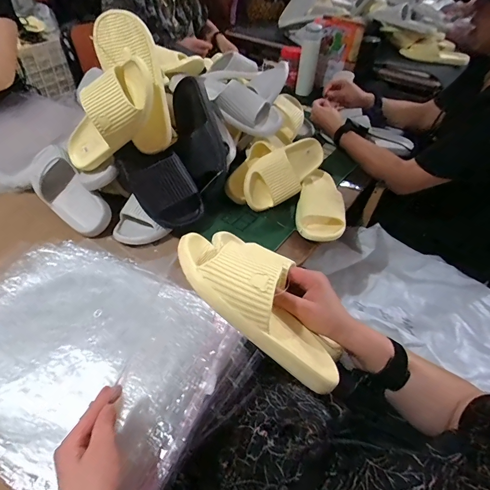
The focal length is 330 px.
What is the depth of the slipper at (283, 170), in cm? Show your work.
Edge pixels: (244, 195), (323, 151)
True size across the view: about 21.0 cm
Apparent size = sqrt((323 - 244)^2 + (195 - 151)^2) = 90 px
Distance = focal length * true size / apparent size = 330 * 21.0 / 90 = 77.0 cm
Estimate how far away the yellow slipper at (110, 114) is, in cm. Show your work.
Edge pixels: (67, 148), (152, 79)
True size across the view: about 20.2 cm
Apparent size = sqrt((152 - 67)^2 + (148 - 79)^2) = 109 px
Distance = focal length * true size / apparent size = 330 * 20.2 / 109 = 61.2 cm
